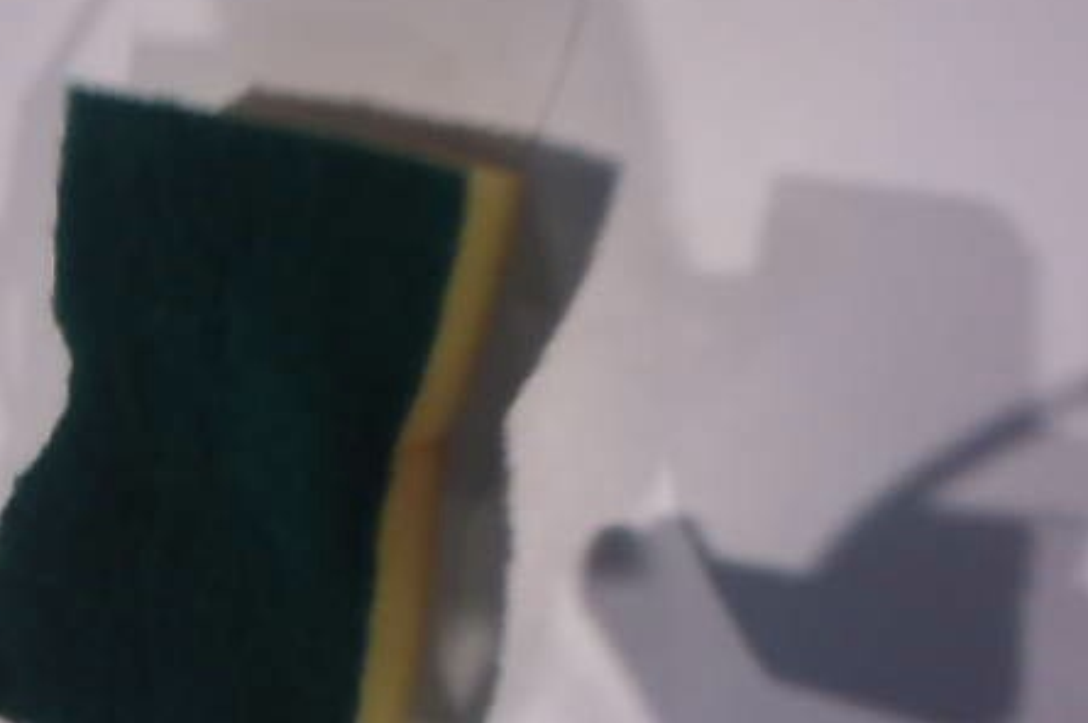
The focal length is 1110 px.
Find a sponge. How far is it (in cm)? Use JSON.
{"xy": [196, 611], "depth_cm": 16.6}
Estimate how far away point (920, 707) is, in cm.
14.9
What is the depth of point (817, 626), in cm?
15.5
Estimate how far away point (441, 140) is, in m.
0.180
